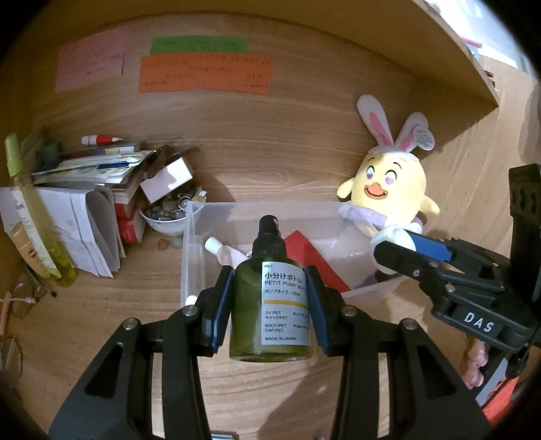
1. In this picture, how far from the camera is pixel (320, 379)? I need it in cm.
16.9
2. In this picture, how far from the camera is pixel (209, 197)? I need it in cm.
37.1
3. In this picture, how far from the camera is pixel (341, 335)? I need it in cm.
6.7
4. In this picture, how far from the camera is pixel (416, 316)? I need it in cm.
23.9
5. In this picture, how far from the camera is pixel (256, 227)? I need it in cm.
30.7
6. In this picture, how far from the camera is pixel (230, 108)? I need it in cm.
29.0
